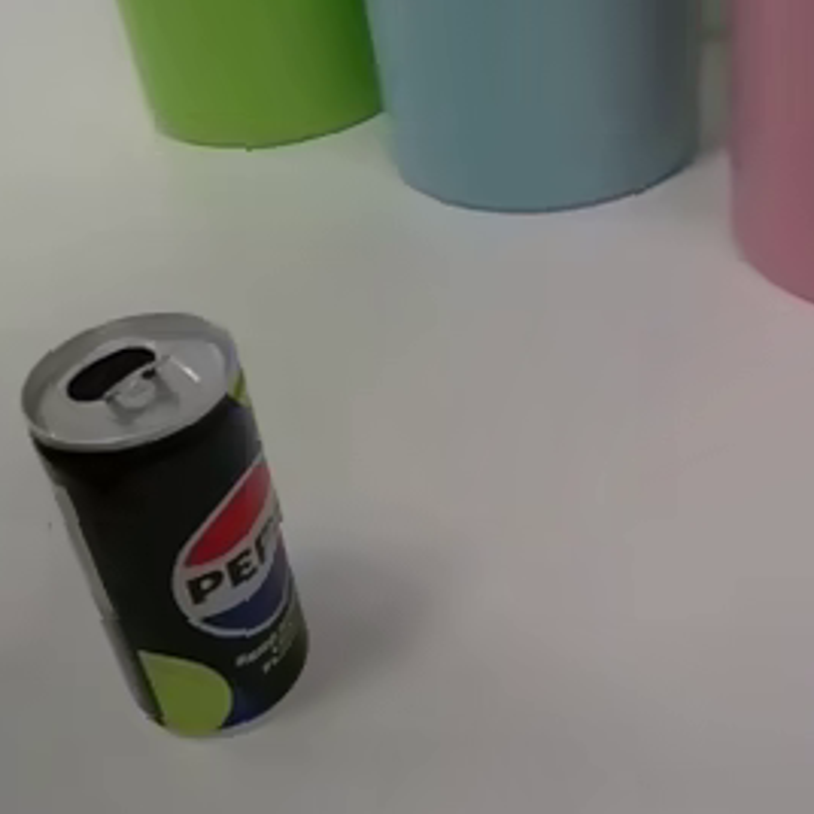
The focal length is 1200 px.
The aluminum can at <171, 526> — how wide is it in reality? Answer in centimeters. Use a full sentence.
The width of the aluminum can at <171, 526> is 5.0 cm.
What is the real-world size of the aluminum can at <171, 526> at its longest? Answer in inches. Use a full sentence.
The longest side of the aluminum can at <171, 526> is approximately 4.4 in.
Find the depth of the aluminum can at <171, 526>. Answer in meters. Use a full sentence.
The aluminum can at <171, 526> sits 0.279 m from the camera.
